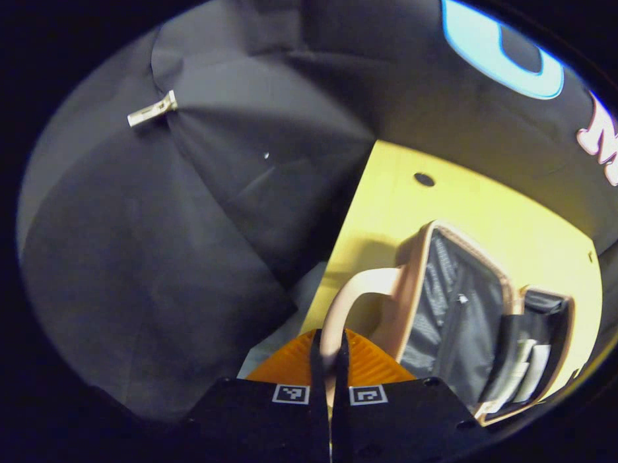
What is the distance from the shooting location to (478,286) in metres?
0.21

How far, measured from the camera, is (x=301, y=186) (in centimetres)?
59.6

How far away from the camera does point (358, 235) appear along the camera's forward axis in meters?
0.38

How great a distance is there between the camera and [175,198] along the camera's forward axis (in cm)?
34.9

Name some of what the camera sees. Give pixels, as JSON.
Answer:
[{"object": "lid", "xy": [451, 312]}]

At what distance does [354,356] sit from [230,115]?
452 mm

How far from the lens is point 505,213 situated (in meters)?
0.39

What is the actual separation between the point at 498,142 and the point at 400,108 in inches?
9.88

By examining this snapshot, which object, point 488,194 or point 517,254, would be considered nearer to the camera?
point 517,254

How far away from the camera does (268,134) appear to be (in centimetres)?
42.4

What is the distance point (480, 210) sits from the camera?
0.40 m

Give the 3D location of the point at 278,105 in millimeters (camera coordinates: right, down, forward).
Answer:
(-74, -297, 372)

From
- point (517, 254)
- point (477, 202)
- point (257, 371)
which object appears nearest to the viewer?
point (257, 371)

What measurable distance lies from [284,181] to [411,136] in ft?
1.16

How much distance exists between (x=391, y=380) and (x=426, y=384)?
0.02 meters

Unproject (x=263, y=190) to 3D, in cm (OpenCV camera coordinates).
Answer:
(-11.6, -11.7, 52.4)

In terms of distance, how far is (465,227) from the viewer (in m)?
0.37

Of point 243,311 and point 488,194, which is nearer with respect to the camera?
point 488,194
